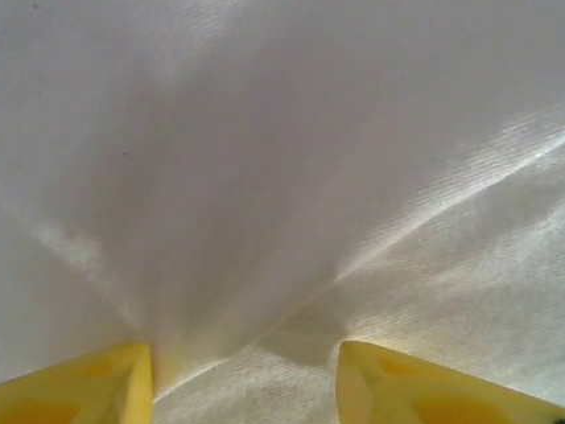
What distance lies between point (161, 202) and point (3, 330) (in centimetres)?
4.1

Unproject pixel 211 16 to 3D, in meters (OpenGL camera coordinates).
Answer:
(-0.012, 0.033, -0.084)

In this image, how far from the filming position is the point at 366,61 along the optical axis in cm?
8.8

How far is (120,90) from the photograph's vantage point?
8.7 cm

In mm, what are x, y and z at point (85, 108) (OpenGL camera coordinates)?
(-35, 18, -87)

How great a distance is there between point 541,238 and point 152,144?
7.3 centimetres

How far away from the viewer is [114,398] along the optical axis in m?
0.07

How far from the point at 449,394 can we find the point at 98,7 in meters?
0.08

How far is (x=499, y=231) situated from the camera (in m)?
0.10

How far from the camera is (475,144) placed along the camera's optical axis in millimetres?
93

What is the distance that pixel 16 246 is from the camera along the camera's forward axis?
0.09 metres

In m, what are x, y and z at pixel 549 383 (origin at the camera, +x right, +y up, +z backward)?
(0.051, -0.033, -0.106)

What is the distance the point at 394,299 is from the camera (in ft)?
0.33

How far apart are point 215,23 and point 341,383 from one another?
0.07 metres

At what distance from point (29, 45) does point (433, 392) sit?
84mm

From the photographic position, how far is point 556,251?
9.9 cm

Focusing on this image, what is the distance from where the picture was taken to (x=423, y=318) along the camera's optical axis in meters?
0.10

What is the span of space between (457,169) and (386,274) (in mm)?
23
